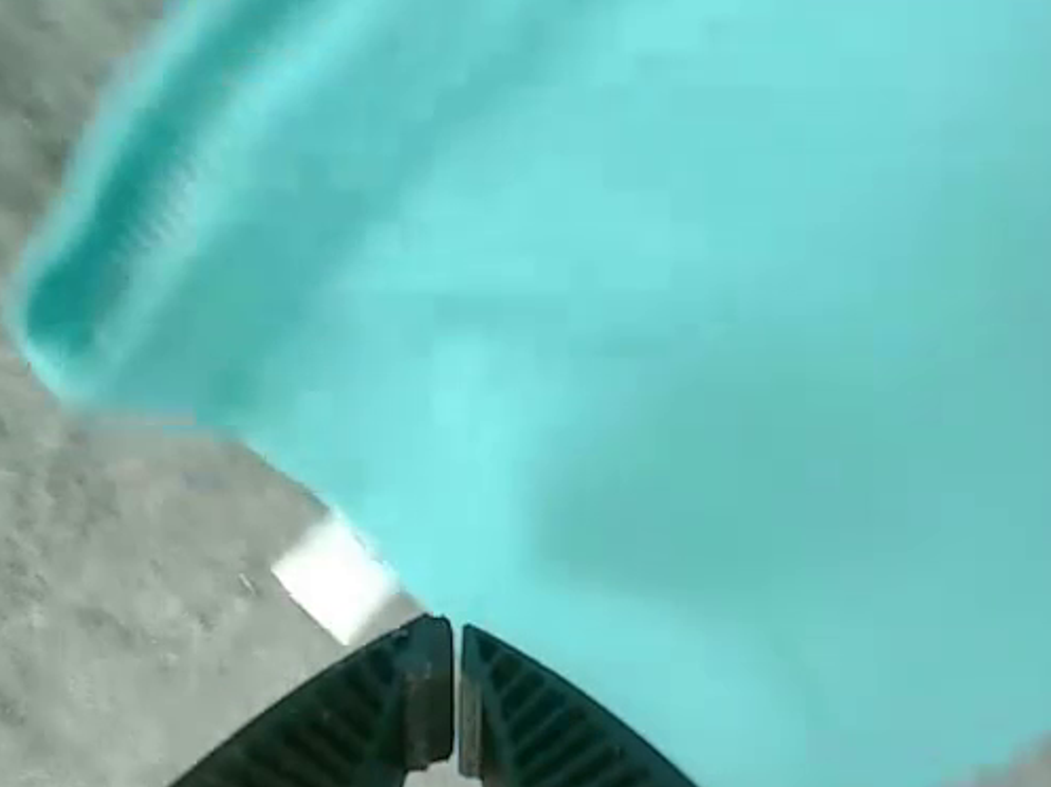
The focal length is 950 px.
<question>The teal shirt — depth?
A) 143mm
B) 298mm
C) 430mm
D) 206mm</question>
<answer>A) 143mm</answer>
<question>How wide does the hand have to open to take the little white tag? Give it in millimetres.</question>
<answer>21mm</answer>
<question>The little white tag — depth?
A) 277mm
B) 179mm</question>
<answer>B) 179mm</answer>
